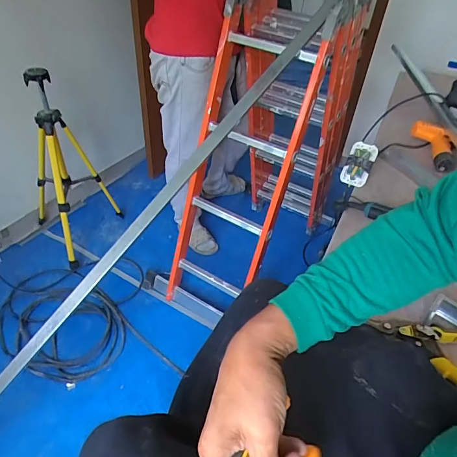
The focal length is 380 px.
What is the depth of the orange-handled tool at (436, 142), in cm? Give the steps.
Edge pixels: (417, 120), (451, 168)
True span across the line of sight ≈ 17.0 cm
Span in pixels = √((451 - 417)² + (168 - 120)²) = 59 px
Distance from the camera = focal length × true span / span in pixels = 380 × 17.0 / 59 = 109.5 cm
